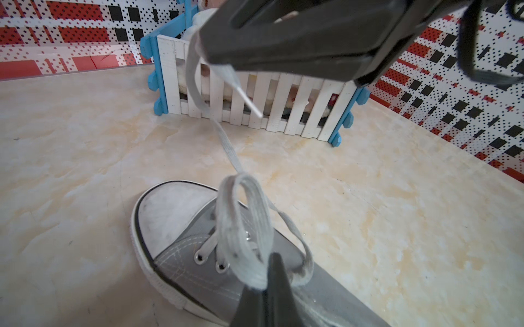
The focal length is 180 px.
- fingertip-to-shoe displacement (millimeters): left 54, down 31 and forward 19
